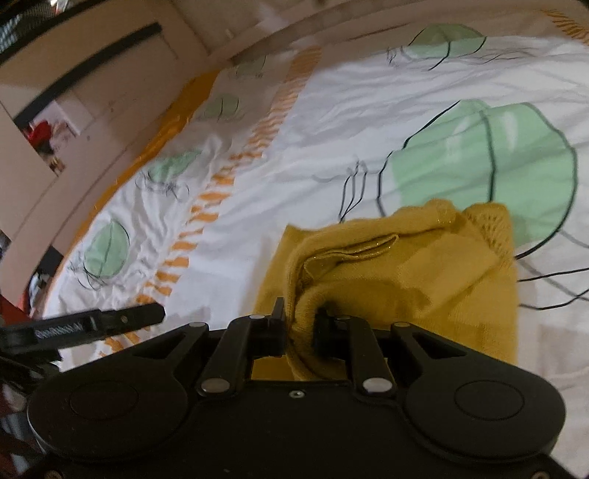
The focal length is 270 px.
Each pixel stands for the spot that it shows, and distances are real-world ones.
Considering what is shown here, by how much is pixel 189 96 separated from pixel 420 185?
884 millimetres

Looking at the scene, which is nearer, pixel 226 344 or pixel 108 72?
pixel 226 344

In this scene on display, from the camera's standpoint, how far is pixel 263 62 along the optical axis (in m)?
0.77

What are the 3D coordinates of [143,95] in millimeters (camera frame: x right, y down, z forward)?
(-549, -523, 758)

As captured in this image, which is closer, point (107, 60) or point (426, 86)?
point (426, 86)

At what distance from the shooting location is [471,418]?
0.04m

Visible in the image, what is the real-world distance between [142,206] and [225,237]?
286mm

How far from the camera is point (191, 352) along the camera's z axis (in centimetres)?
7.3

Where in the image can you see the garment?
(405, 276)

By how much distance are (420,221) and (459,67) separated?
420 mm

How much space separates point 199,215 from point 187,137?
0.33 m

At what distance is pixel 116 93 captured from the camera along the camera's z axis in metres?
0.69

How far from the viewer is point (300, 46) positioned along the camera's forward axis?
2.586 feet

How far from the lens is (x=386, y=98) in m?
0.40

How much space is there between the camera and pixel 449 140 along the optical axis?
0.26 metres

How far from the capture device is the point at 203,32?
87.0 centimetres

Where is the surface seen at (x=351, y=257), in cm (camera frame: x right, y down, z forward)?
(2.7, 0.6, 13.9)

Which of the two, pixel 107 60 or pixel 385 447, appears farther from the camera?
pixel 107 60
